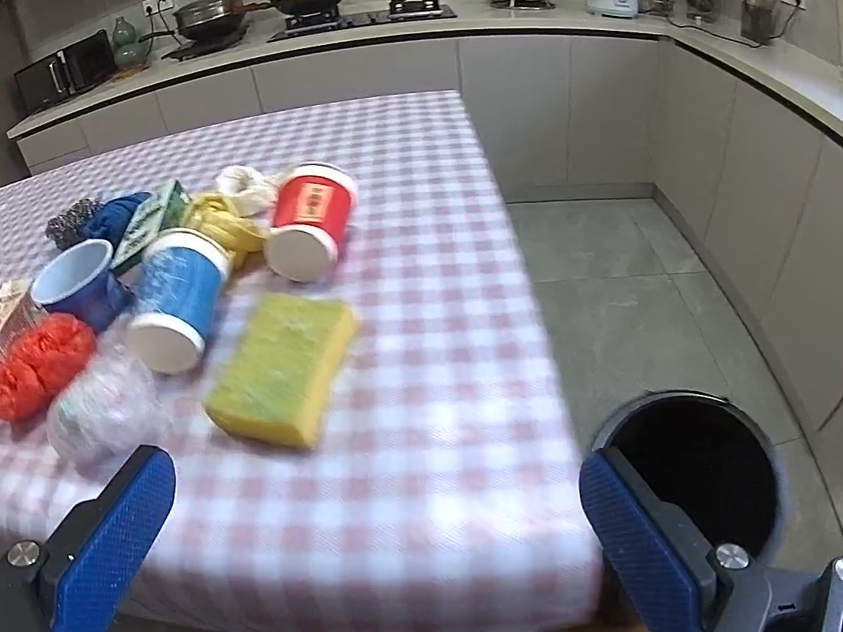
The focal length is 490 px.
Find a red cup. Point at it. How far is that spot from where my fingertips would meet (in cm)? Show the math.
Where the fingertips would meet: pixel (376, 444), depth ≈ 12.9 cm
Red cup: pixel (315, 205), depth ≈ 35.9 cm
Ahead = object depth - fingertip depth = 35.9 - 12.9 = 23.0 cm
Right of the fingertips ≈ -4.4 cm
Down from the fingertips ≈ -11.5 cm
Distance = sqrt(ahead^2 + right^2 + down^2) = sqrt(23.0^2 + (-4.4)^2 + (-11.5)^2) = 26.1 cm
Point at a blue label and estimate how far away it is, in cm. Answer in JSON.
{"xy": [179, 284], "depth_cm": 30.5}
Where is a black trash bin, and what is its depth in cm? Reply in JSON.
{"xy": [701, 455], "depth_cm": 47.1}
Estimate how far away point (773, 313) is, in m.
1.117
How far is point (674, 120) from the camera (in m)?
1.544
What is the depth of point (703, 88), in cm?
127.9
